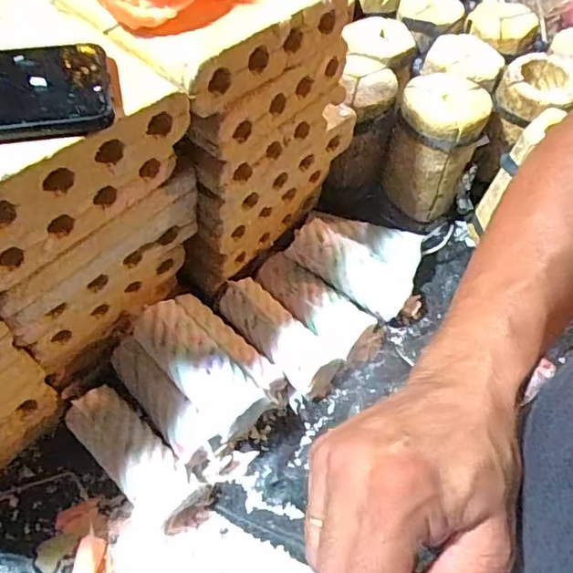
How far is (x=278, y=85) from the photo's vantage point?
0.414 meters

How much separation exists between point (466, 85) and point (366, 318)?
277 mm

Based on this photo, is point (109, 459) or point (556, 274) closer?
point (556, 274)

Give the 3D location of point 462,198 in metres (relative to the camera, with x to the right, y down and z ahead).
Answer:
(0.201, -0.101, 0.611)

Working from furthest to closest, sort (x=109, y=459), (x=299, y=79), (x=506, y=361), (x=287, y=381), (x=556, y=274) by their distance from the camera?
(x=287, y=381) > (x=109, y=459) > (x=299, y=79) > (x=556, y=274) > (x=506, y=361)

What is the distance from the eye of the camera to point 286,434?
0.527m

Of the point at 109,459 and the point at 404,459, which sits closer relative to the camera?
the point at 404,459

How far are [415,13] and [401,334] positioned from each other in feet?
1.312

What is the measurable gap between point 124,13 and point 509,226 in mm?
279

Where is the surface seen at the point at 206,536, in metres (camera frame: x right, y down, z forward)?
(-0.071, 0.222, 0.475)

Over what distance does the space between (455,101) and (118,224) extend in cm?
37.5

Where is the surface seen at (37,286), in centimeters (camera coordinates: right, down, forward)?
(-17.2, 0.0, 37.0)

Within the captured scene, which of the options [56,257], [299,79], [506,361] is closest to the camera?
[506,361]

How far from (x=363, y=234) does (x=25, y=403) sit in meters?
0.377

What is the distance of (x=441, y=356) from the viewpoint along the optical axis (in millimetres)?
283

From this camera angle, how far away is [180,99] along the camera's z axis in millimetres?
345

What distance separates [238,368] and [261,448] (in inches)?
3.53

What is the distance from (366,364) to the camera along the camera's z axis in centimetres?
56.4

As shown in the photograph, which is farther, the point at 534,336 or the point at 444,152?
the point at 444,152

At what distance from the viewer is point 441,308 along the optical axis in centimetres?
60.5

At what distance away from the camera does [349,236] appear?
1.908 feet

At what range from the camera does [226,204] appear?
18.14 inches

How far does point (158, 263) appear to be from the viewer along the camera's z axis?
0.494 metres
